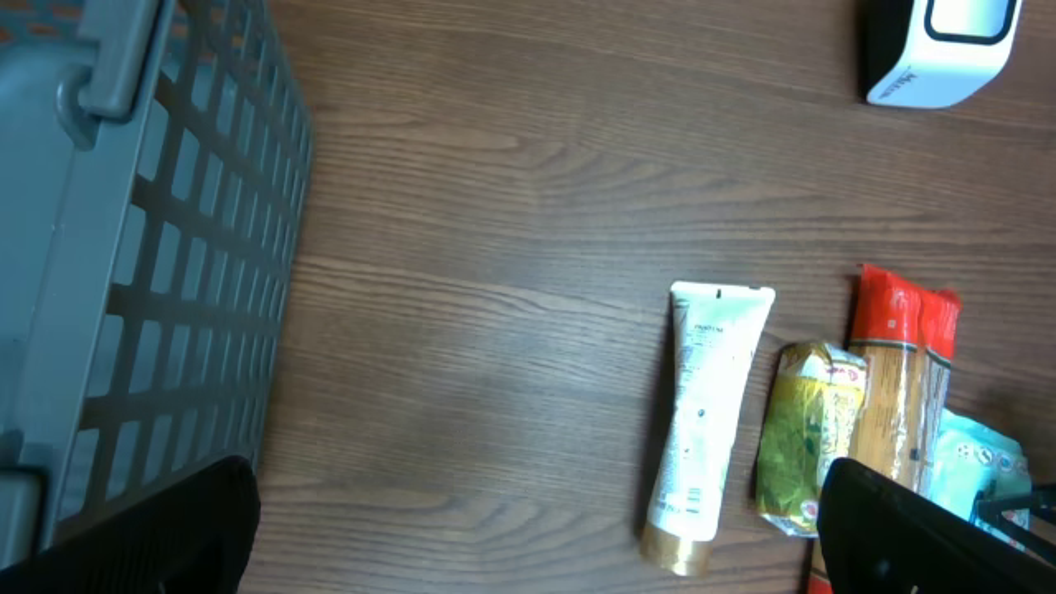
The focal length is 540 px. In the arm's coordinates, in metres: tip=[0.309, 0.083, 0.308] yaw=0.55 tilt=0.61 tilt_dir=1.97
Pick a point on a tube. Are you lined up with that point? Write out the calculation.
Tube: pixel (720, 311)
Going straight down, the gripper lands at: (483, 402)
Error right in the picture ~ 0.172 m
Error up in the picture ~ 0.070 m
Picture right, in the arm's axes = (cos(yaw), sin(yaw)) = (cos(0.55), sin(0.55)) = (0.853, 0.523)
Picture up, in the arm's axes = (-sin(yaw), cos(yaw)) = (-0.523, 0.853)
Move = error right * picture right + error up * picture up = 0.172 * (0.853, 0.523) + 0.070 * (-0.523, 0.853) = (0.110, 0.150) m
Goal = tip + move = (0.309, 0.083) + (0.110, 0.150) = (0.419, 0.233) m
Distance to move = sqrt(0.110**2 + 0.150**2) = 0.186 m
Lined up (within 0.02 m)? 0.186 >= 0.02, so no
